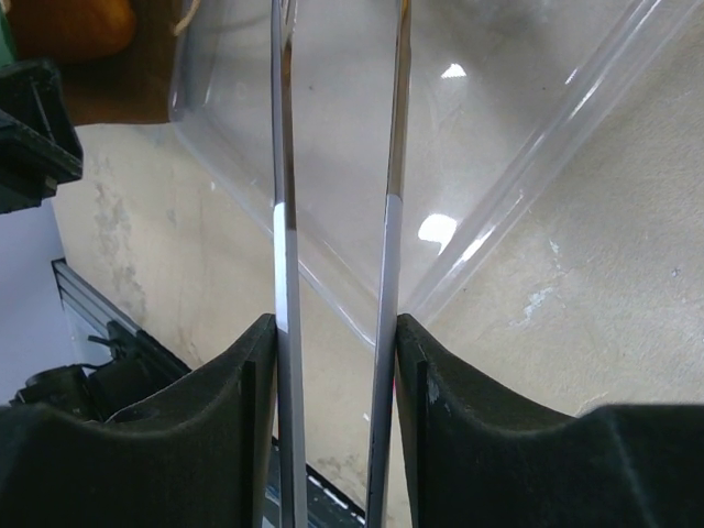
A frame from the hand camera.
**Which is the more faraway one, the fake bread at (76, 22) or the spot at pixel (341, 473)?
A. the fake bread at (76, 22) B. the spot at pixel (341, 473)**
B

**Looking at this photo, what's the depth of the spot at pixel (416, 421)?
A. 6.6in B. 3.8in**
B

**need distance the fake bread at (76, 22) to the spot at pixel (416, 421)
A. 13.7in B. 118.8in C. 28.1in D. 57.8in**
A

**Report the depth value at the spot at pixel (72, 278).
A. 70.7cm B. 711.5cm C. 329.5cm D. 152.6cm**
A

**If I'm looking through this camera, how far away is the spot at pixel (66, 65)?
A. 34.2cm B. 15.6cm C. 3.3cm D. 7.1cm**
A

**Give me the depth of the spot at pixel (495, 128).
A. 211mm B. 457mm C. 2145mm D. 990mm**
A

